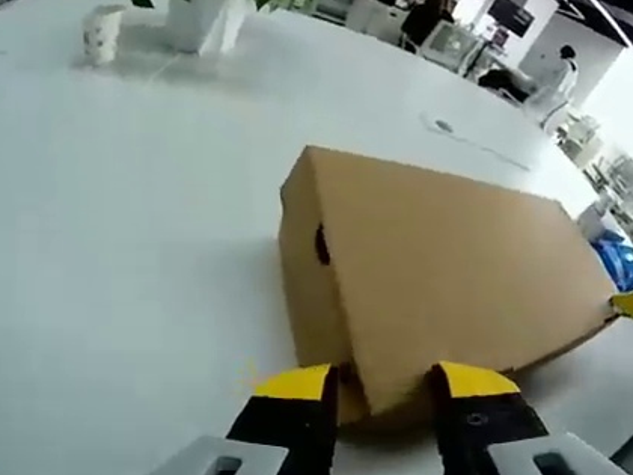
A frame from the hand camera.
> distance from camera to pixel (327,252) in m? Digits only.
0.146
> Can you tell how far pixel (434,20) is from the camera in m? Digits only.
2.060
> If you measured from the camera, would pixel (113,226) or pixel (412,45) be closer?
pixel (113,226)
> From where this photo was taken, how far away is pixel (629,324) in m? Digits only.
0.327
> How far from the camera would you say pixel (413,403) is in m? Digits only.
0.108
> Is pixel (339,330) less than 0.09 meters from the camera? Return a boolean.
false
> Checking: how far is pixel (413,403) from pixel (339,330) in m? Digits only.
0.042
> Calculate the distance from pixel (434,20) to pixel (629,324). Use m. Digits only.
2.651
